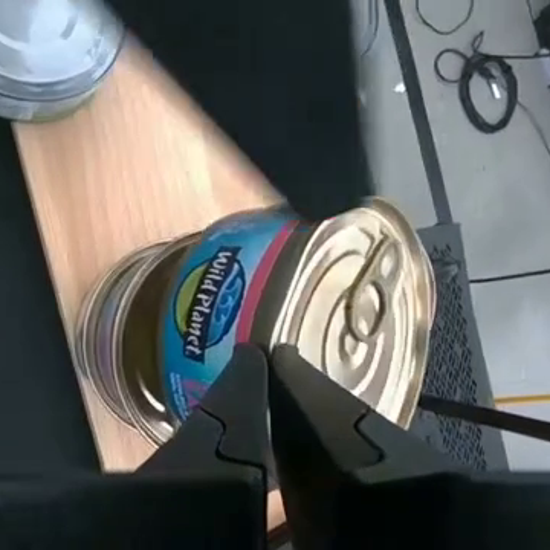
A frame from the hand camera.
How big a vertical shift, in the gripper frame, aims the gripper at the silver-topped tin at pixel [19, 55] in millimetres? Roughly is fine.
69 mm up

Quick sanity check: is the light-brown rectangular wooden board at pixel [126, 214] closer than 79 mm to the end effector tips?
No

What's the left-right separation from the fingertips to the silver-topped tin in millimetres? Roughly is fine.
90 mm left

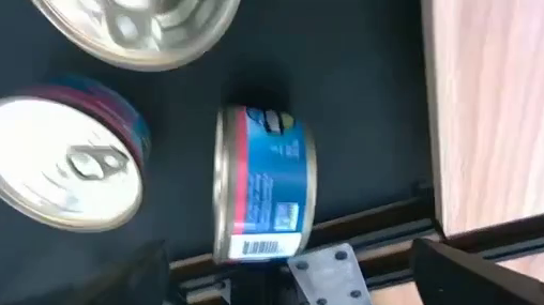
How big a vertical shift, in the gripper frame, aims the gripper at the wooden board at pixel [512, 107] in millimetres? Roughly is fine.
38 mm up

What's the left-right separation from the fingertips to the wooden board at pixel [512, 107] in millimetres? Roughly is fine.
107 mm right

